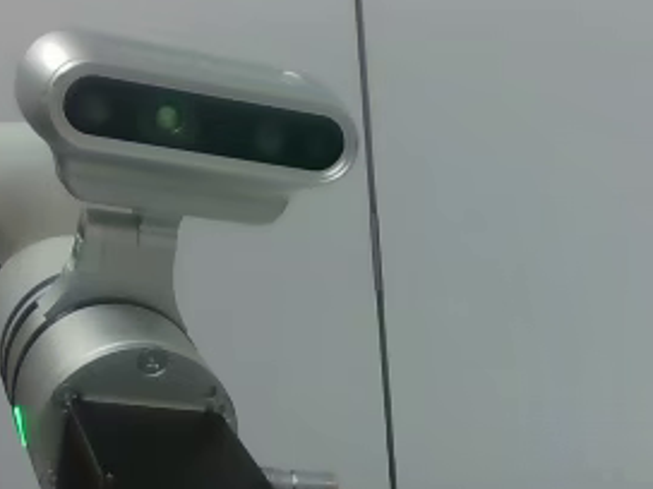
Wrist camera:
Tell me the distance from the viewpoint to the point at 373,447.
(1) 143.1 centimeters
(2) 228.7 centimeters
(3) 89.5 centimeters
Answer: (3)
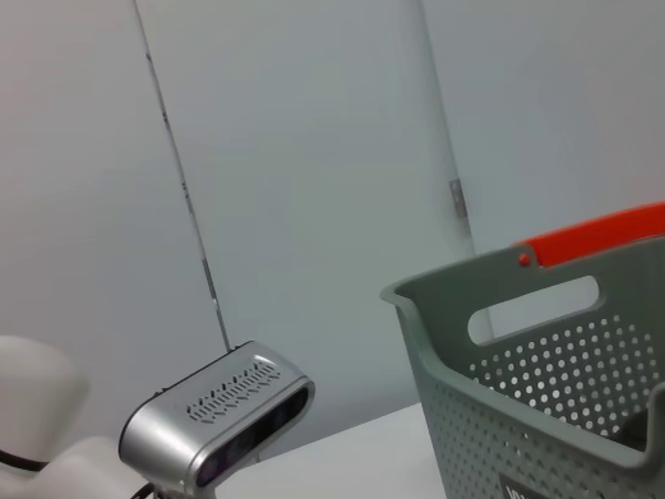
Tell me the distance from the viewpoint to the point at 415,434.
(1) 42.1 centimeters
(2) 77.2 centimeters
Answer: (2)
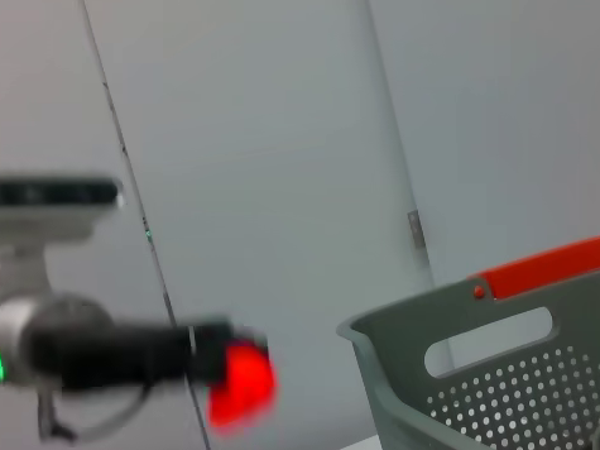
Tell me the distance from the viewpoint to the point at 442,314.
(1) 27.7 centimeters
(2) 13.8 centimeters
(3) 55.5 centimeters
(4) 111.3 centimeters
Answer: (3)
